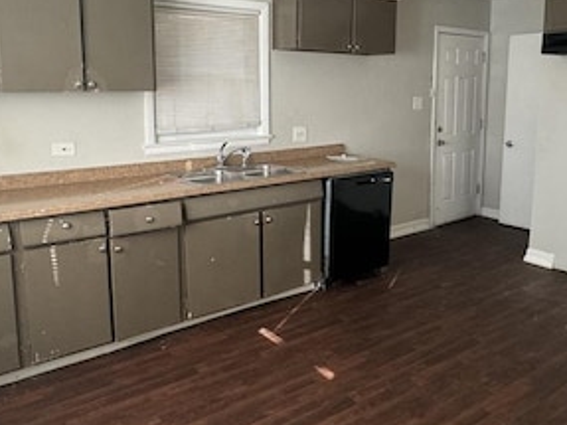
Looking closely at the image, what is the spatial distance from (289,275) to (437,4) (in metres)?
3.16

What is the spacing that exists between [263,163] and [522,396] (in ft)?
7.62

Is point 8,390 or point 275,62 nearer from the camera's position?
point 8,390

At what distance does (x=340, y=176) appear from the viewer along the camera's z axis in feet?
11.9

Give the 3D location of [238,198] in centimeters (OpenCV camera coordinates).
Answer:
(-29, -12, 322)

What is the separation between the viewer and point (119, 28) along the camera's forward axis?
2846 millimetres

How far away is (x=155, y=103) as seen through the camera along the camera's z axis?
3.33 m

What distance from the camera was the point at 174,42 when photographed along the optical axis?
11.1ft

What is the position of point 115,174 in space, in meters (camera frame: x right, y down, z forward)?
(-1.08, -0.27, 3.24)

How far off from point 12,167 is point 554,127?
3.98m

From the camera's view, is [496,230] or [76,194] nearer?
[76,194]

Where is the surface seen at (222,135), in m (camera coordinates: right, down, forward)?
(-0.45, -0.61, 3.71)

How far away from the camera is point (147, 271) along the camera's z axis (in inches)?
116

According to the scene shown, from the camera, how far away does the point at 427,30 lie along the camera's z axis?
15.5 ft

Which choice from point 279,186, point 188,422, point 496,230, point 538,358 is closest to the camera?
point 188,422

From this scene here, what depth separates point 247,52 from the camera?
3.72 metres

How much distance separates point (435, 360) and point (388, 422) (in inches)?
24.3

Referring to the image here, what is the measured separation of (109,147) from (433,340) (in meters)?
2.36

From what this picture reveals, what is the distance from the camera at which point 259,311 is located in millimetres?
3486

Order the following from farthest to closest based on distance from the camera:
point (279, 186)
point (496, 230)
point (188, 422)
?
point (496, 230) > point (279, 186) > point (188, 422)

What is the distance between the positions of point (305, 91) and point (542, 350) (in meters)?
2.52

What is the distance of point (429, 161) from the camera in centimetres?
505
